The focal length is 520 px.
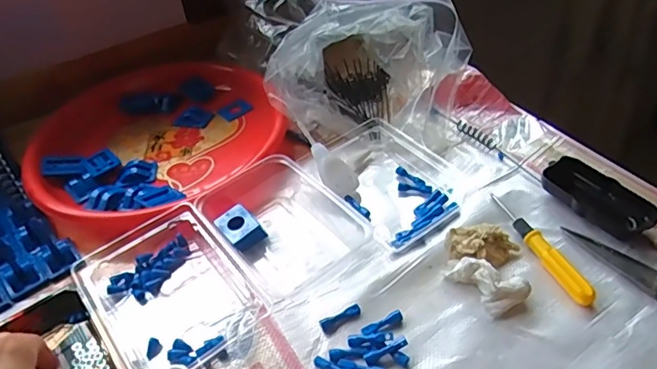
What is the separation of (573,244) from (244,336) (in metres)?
0.31

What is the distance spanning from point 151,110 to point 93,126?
7.4cm

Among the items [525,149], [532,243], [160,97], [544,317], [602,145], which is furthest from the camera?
[602,145]

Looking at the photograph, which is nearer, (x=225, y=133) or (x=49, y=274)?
(x=49, y=274)

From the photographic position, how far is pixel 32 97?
0.77 meters

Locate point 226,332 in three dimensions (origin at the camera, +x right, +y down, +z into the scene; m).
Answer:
(-0.086, 0.126, 0.451)

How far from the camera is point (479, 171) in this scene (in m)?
0.58

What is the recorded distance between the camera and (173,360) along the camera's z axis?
0.44 metres

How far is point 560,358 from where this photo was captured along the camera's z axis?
0.40 m

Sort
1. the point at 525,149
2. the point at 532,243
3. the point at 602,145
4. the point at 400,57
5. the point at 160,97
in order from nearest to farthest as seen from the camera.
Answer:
the point at 532,243
the point at 525,149
the point at 400,57
the point at 160,97
the point at 602,145

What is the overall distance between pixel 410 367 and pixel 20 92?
2.216 feet

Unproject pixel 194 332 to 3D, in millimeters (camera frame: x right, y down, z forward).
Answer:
(-115, 128, 461)

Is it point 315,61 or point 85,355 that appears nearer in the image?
point 85,355

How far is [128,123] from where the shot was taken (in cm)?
70.0

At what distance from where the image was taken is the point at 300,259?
0.51 m

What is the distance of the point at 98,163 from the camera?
0.62 meters

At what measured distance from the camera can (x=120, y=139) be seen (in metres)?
0.69

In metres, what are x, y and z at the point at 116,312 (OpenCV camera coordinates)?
(-0.190, 0.115, 0.481)

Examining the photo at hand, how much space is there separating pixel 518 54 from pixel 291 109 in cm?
116.2

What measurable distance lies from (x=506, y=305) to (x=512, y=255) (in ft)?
0.20

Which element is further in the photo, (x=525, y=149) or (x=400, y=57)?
(x=400, y=57)

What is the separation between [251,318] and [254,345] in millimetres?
23

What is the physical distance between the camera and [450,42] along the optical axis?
0.62 metres
